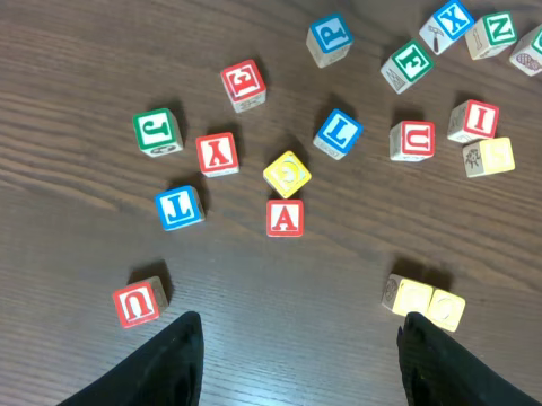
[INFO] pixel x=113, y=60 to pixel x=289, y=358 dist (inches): 12.2
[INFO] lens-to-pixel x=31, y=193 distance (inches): 13.0
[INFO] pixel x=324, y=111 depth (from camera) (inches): 13.4
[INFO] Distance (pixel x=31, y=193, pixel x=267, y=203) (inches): 8.1
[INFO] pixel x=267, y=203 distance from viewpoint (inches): 12.0
